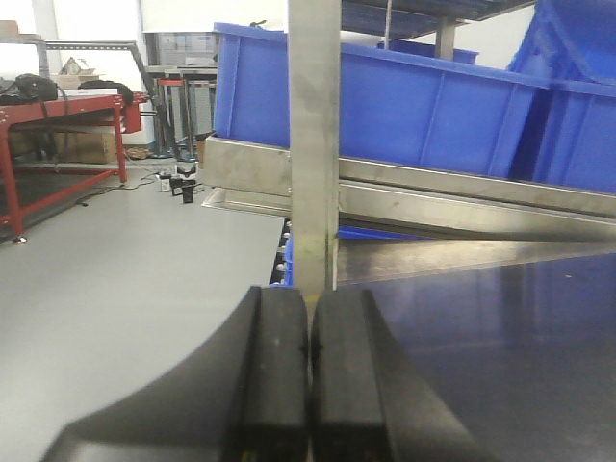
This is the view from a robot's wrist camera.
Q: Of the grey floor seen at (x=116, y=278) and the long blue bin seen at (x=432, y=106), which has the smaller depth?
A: the long blue bin
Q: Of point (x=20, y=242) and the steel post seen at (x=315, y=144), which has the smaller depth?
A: the steel post seen at (x=315, y=144)
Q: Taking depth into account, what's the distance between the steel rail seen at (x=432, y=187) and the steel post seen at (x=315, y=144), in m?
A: about 0.189 meters
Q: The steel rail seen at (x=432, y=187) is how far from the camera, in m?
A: about 0.675 meters
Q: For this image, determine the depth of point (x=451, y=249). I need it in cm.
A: about 61.0 centimeters
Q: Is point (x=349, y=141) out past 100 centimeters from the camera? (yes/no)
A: no
